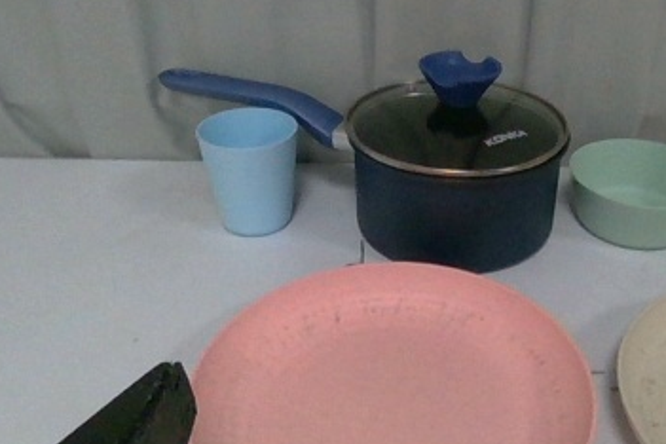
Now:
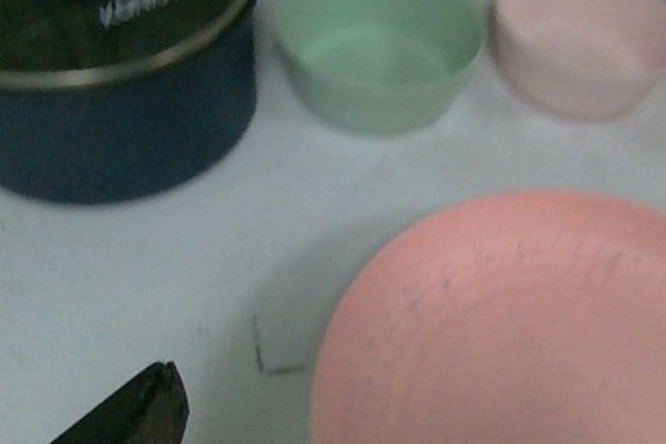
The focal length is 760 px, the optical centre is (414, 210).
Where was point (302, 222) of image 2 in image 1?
[592, 294]
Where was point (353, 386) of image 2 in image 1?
[644, 372]
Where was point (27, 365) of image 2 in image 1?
[422, 351]
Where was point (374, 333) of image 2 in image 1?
[655, 346]
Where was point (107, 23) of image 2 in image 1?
[488, 143]
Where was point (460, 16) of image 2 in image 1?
out of view
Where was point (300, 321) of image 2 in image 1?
[597, 346]
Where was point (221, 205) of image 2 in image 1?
[534, 281]
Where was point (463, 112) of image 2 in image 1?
out of view
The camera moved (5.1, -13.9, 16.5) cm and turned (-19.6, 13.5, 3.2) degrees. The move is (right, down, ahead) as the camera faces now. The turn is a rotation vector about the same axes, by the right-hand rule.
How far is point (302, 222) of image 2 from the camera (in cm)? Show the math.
Same point in image 1: (592, 294)
Lens distortion: small
With the camera's turn undone = (592, 294) rotated by (19.6, -13.5, -3.2) degrees = (407, 25)
Parallax in y = 25 - 222 = -197 px
Pixels from centre = 25 - 210 = -185 px
Depth = (focal length · move down - pixels from centre · move ahead) / parallax = (760 · (-13.9) - (-185) · 16.5) / (-197) = (-10564 - (-3052.5)) / (-197) = -7511.5 / (-197) = 38.1 cm
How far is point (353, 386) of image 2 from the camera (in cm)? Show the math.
Same point in image 1: (644, 372)
Lens distortion: small
With the camera's turn undone = (644, 372) rotated by (19.6, -13.5, -3.2) degrees = (456, 99)
Parallax in y = 99 - 386 = -287 px
Pixels from centre = 99 - 210 = -111 px
Depth = (focal length · move down - pixels from centre · move ahead) / parallax = (760 · (-13.9) - (-111) · 16.5) / (-287) = (-10564 - (-1831.5)) / (-287) = -8732.5 / (-287) = 30.4 cm
